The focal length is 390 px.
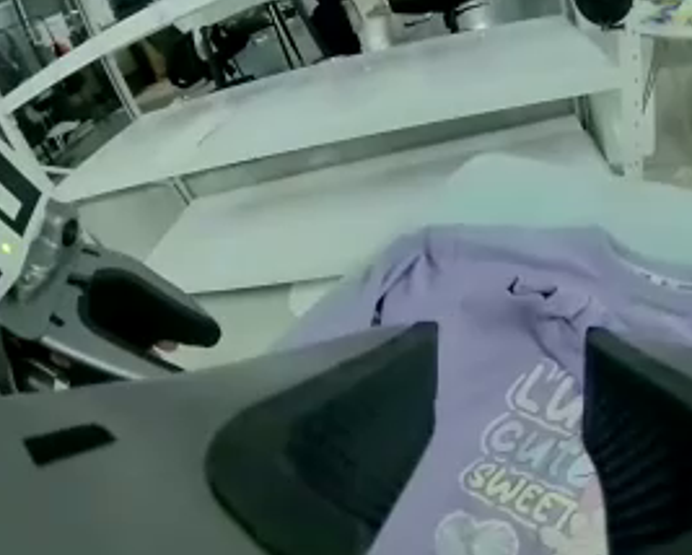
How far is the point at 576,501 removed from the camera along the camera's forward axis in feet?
0.756

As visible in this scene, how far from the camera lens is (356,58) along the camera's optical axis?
127.8cm

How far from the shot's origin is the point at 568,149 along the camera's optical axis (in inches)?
45.38

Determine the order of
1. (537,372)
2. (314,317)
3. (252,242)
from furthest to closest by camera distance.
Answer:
(252,242) → (314,317) → (537,372)

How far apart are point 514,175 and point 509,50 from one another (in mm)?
674

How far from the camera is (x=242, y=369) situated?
8.6 centimetres

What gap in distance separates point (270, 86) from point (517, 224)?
4.070 feet

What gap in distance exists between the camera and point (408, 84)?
0.951m

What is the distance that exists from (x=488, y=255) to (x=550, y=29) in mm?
971

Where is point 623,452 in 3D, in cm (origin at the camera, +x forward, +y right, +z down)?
(7.9, 5.9, 4.6)

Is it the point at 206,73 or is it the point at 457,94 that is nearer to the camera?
the point at 457,94

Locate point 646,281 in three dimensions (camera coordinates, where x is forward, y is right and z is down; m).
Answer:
(0.287, 0.258, 0.021)

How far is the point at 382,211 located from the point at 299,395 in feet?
4.405

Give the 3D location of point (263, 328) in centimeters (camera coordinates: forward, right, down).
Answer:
(148.9, -28.6, 17.6)

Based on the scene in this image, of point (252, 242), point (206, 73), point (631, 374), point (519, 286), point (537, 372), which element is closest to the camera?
point (631, 374)

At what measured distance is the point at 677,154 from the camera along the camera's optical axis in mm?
1064

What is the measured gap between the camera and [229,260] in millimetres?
1609

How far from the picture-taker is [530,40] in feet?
2.894

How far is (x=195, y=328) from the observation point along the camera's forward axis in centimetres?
30.3

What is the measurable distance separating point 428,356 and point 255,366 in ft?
0.146

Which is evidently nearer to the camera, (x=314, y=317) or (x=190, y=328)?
(x=190, y=328)

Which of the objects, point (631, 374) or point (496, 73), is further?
point (496, 73)

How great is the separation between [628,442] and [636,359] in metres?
0.021
